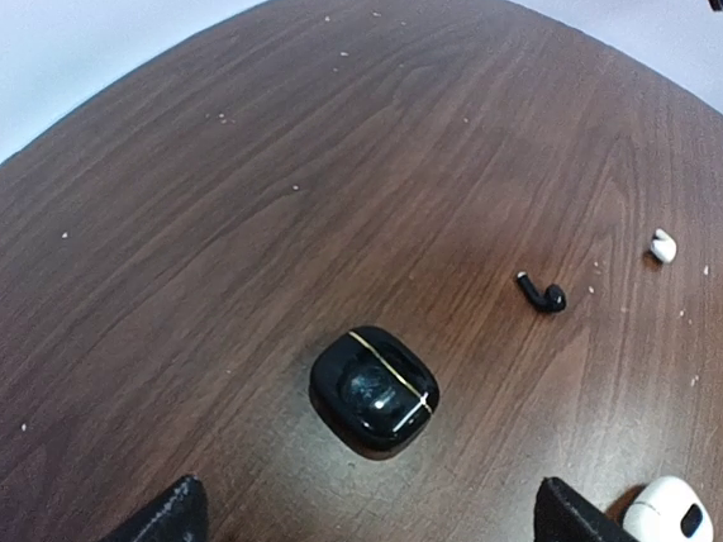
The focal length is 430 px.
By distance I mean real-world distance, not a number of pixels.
Measure pixel (461,232) to pixel (547,527), straight line. Tell me briefly. -> Pixel (461,232) and pixel (547,527) sit about 7.4 inches from each other.
What's the camera depth reading for pixel (619,93)? Tell me briefly. -> Pixel (619,93) lies at roughly 15.2 inches from the camera.
So is pixel (124,527) further from the camera than 1 inch, would you say? -> yep
